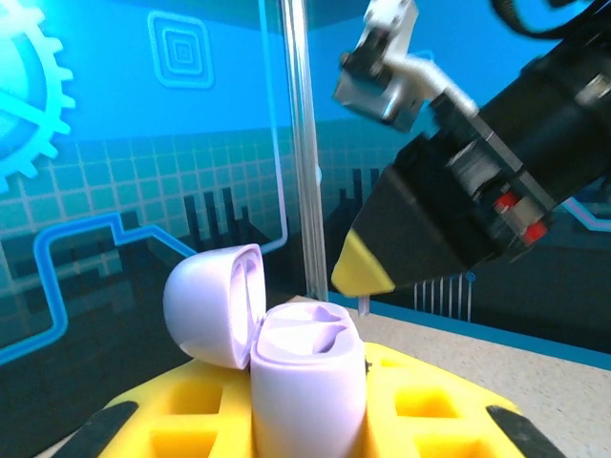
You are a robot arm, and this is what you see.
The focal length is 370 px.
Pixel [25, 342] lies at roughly 19 in from the camera.
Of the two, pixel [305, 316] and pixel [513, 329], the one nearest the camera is pixel [305, 316].
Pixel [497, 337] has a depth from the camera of 26 in.
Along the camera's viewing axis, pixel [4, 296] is 18 in out.
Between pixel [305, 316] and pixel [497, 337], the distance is 28 in.
